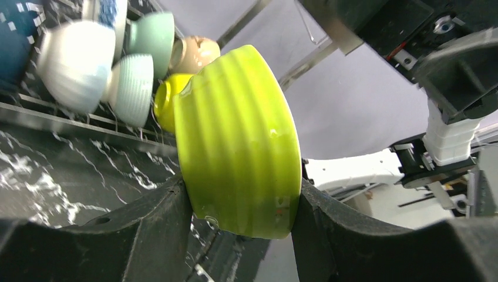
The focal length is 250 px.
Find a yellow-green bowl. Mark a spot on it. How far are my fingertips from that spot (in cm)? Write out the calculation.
Where the fingertips would meet: pixel (240, 173), depth ≈ 14.9 cm
Yellow-green bowl: pixel (239, 153), depth ≈ 10.4 cm
Ahead = object depth − fingertip depth = 10.4 − 14.9 = -4.5 cm
Right of the fingertips ≈ 0.0 cm
Down from the fingertips ≈ -1.4 cm
Distance = √(ahead² + right² + down²) = √((-4.5)² + 0.0² + (-1.4)²) = 4.7 cm
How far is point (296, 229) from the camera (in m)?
0.115
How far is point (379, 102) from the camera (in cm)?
69.0
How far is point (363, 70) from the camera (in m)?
0.661
